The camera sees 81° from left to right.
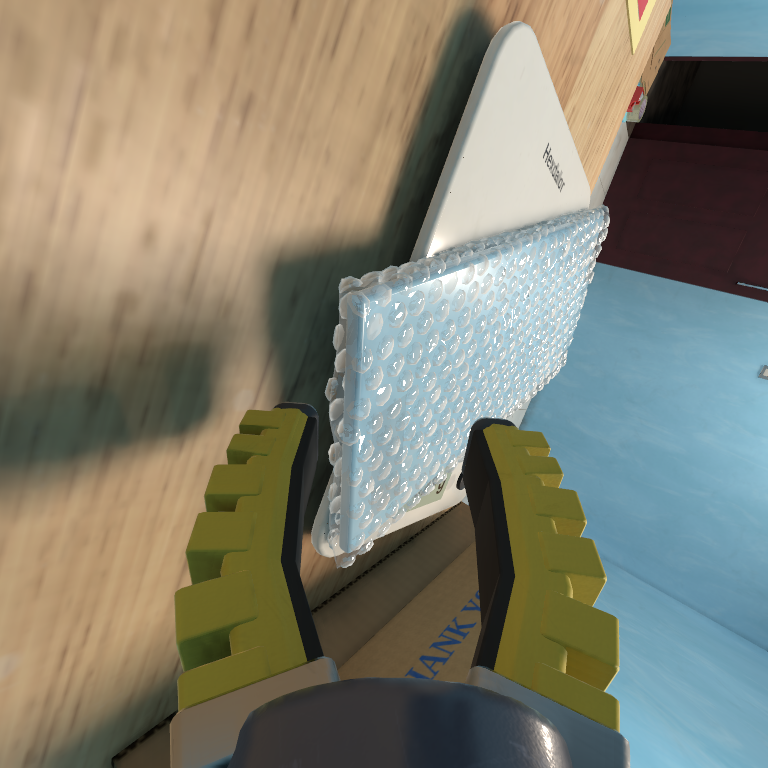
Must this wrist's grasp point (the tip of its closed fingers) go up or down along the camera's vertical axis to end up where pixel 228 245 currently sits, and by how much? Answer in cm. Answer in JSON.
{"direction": "up", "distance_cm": 6.1}

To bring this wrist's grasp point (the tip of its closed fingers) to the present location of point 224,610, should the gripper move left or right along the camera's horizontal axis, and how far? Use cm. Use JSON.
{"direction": "left", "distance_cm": 2.8}

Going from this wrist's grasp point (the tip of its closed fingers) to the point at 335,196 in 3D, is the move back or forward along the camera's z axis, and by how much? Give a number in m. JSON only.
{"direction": "forward", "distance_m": 0.022}

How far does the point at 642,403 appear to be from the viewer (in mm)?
3215

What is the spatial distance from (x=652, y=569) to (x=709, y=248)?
84.64 inches

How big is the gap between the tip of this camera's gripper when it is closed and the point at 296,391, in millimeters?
59

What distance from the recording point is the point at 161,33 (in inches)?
3.55

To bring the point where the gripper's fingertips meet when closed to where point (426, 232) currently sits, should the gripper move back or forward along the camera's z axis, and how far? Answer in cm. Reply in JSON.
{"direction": "forward", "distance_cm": 4.1}

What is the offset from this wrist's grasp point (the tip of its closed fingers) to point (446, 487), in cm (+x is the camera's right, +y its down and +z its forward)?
(3.6, 4.0, 15.7)

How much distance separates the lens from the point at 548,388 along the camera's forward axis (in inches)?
140.38

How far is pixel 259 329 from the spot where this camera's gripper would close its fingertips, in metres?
0.06

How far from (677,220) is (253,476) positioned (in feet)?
11.44

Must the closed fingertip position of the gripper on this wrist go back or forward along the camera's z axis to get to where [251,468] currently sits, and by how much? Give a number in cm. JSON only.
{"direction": "back", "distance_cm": 1.9}

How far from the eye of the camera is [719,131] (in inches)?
108.32

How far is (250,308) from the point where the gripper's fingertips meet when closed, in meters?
0.06

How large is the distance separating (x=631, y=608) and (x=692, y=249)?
2.22 m

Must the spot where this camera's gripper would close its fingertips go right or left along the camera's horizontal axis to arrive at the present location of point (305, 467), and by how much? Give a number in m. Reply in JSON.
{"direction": "left", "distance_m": 0.022}

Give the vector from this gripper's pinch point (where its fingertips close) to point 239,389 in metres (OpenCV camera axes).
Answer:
(-0.048, -0.022, 0.021)

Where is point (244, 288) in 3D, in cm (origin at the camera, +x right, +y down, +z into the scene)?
(-4.0, -2.7, 12.9)

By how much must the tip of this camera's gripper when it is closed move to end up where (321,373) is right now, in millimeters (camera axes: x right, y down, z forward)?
(-26, -28, 50)
